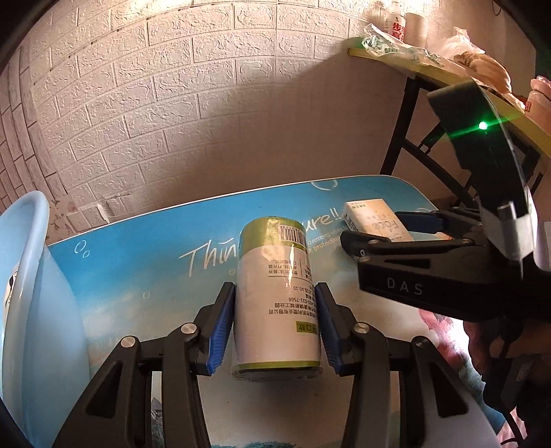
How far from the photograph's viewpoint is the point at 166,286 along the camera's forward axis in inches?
5.78

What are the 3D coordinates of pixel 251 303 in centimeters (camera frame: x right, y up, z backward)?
(-1.1, -3.3, -9.6)

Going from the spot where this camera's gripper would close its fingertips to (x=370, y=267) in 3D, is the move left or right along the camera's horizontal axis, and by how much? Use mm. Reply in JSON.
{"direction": "right", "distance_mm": 49}

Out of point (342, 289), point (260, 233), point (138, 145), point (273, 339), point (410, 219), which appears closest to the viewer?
point (273, 339)

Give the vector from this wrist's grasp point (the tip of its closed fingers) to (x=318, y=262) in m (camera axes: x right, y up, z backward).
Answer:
(0.035, 0.011, -0.037)

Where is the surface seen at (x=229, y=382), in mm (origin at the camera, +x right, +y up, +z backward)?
(-28, -90, -103)

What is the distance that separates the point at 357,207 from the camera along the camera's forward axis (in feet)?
0.595

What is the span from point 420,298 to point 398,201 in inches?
7.51

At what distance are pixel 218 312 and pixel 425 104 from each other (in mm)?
794

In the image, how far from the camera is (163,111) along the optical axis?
40.5 cm

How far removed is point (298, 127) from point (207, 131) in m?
0.251

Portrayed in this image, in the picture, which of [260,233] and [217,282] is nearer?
[260,233]

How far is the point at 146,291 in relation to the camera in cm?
14.2

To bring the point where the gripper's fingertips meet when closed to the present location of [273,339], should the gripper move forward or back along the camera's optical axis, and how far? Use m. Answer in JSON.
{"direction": "back", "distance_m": 0.051}

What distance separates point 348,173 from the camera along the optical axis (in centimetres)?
71.3

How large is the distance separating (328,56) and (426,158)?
377 mm

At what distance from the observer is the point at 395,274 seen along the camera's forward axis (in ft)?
0.292

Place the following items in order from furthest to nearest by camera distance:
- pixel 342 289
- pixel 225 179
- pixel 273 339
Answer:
pixel 225 179
pixel 342 289
pixel 273 339

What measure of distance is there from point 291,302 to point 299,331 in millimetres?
15

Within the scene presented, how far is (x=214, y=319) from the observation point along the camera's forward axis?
85mm

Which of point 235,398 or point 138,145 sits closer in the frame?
point 235,398

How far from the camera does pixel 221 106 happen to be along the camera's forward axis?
446 mm

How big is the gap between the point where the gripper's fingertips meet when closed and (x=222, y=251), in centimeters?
6.4

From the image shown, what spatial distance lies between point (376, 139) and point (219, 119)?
1.712 ft

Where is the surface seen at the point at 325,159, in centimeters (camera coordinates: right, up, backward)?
(16.3, 24.1, -64.8)

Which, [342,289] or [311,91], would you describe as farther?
[311,91]

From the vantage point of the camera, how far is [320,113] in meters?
0.526
